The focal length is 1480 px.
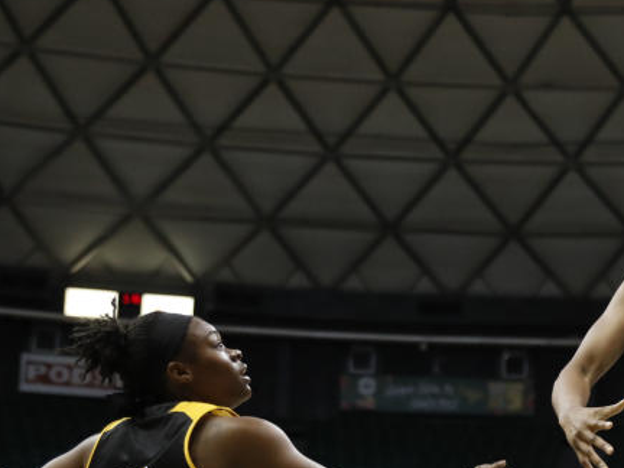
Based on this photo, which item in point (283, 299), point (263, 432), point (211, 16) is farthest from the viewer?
point (283, 299)

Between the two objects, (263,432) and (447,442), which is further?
(447,442)

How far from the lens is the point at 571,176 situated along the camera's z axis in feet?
103

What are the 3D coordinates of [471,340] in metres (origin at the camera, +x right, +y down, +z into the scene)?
(3.79, 2.52, 34.97)

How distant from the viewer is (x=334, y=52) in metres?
29.8

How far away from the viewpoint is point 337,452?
34923 mm

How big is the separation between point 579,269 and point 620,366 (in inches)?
147

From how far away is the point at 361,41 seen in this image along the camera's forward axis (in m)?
29.6

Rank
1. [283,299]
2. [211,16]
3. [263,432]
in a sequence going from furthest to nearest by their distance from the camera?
[283,299] > [211,16] > [263,432]

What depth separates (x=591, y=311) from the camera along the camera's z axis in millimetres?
33770

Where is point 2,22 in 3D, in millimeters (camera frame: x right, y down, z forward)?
(-5897, -4043, 29088)

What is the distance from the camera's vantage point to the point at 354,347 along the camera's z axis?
36.6 m

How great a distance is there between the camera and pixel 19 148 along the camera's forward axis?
31.5 meters

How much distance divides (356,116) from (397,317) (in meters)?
6.16

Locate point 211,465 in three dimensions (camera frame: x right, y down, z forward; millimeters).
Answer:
(-287, 666, 4280)

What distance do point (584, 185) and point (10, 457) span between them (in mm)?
14018

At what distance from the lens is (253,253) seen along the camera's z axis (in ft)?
112

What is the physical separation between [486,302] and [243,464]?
30.9 metres

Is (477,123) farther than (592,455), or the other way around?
(477,123)

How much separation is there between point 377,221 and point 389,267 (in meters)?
1.61

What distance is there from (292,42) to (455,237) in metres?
6.53

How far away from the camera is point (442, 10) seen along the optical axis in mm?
28868
